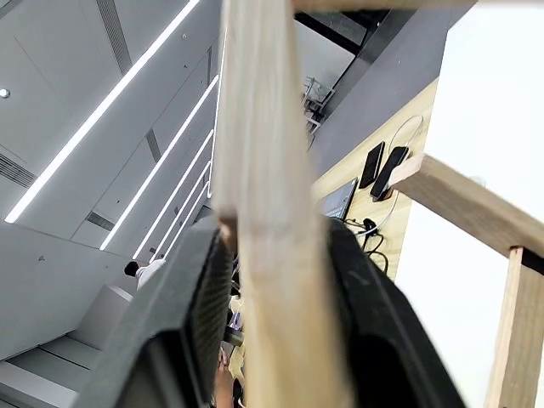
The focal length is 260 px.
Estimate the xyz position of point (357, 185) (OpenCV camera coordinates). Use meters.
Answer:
(0.312, -0.091, 0.919)

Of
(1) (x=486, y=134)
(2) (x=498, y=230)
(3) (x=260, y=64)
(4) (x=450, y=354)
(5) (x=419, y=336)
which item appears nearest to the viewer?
(5) (x=419, y=336)

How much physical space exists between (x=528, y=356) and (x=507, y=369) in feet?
0.066

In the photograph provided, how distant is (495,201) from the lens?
0.611ft

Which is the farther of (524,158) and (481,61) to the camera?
(481,61)

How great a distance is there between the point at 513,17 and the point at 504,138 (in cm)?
34.3

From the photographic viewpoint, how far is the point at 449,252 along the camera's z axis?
0.418 m

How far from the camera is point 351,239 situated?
7.4cm

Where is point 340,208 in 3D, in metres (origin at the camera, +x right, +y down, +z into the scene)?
(0.257, -0.009, 0.939)

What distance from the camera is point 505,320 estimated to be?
182 mm

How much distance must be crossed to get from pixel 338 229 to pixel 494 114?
1.903 ft

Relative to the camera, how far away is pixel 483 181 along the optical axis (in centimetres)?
42.3

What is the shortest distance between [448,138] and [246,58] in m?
0.631

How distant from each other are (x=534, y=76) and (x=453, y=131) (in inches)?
6.04

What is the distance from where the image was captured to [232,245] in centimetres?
7.9

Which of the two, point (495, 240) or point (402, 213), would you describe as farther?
point (402, 213)

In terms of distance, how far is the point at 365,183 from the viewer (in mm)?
840

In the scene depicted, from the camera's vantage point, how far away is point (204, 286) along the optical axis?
6.1cm

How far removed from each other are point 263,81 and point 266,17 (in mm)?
20

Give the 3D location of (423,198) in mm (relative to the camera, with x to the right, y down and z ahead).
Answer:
(122, -10, 204)

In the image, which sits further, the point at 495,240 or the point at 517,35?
the point at 517,35

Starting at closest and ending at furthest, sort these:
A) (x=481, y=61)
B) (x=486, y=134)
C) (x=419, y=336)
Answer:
(x=419, y=336), (x=486, y=134), (x=481, y=61)

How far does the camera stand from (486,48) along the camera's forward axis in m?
0.574
